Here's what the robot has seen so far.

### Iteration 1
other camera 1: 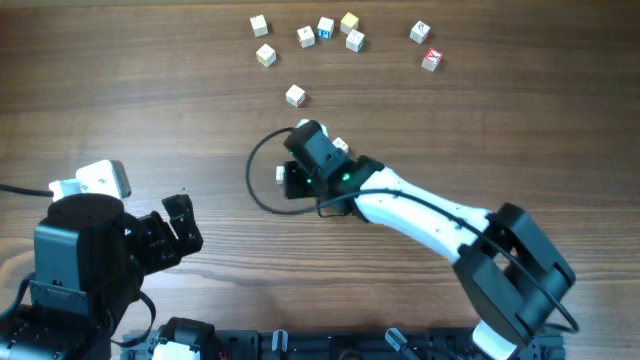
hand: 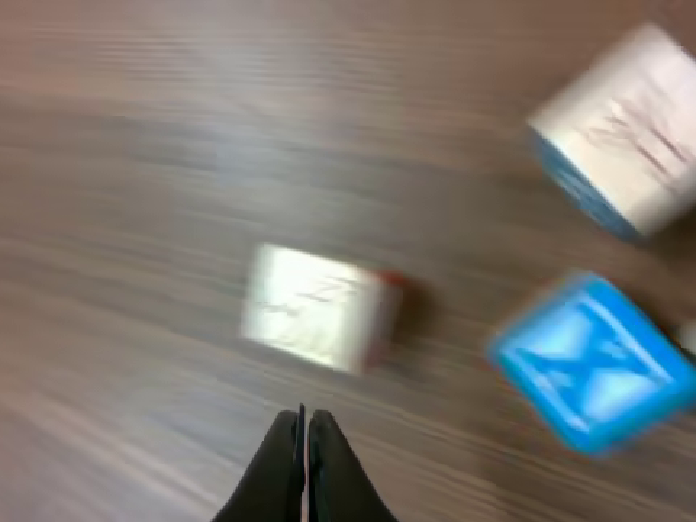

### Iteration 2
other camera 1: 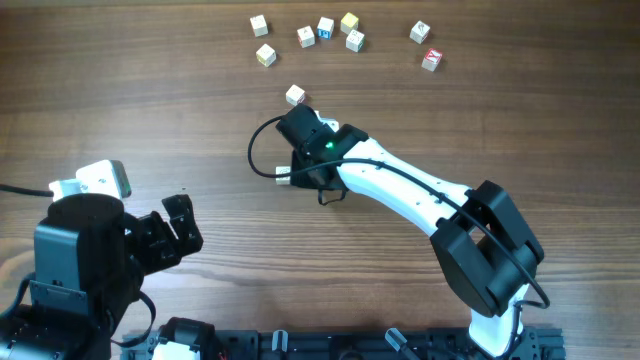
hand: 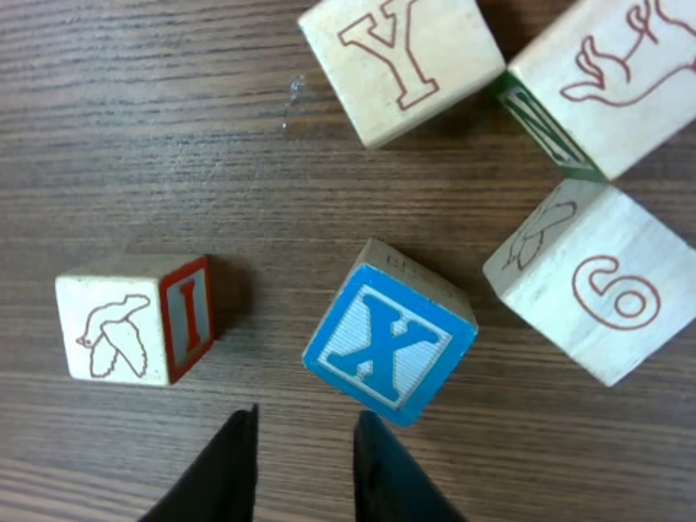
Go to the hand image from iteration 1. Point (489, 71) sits 146 mm from the camera.
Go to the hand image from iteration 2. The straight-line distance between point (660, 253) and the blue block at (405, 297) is 49 mm.
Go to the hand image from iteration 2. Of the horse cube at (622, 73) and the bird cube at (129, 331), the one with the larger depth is the bird cube.
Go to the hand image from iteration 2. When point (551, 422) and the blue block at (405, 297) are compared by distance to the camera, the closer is the blue block at (405, 297).
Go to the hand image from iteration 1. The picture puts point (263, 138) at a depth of 170 mm.
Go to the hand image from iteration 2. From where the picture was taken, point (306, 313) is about 140 mm away.
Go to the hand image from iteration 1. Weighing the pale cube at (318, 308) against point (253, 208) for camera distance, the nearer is the pale cube at (318, 308).
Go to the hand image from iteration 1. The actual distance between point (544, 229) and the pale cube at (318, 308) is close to 69 mm.
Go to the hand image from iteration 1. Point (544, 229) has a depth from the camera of 141 mm.
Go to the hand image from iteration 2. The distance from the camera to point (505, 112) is 120 mm.
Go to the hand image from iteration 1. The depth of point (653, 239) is 132 mm.
